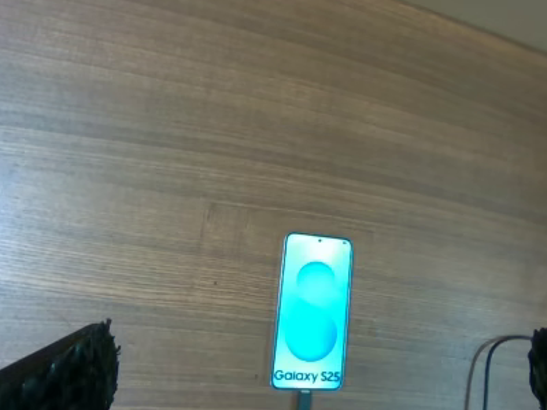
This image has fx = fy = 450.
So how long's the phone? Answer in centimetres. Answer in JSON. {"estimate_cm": 14.4}
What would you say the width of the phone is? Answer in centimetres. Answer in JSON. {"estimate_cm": 7.0}
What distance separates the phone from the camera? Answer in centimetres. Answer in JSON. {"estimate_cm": 44.3}
